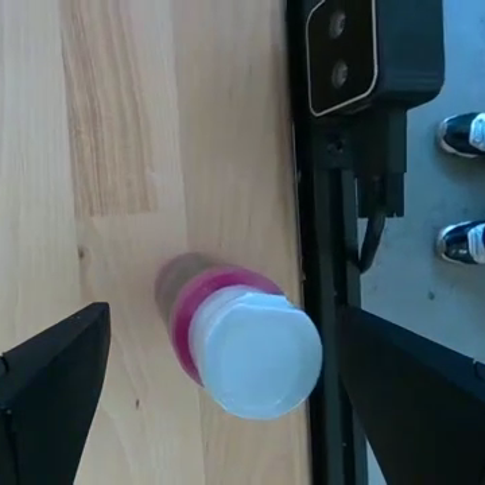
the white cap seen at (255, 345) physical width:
0.03 m.
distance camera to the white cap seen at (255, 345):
0.09 m.
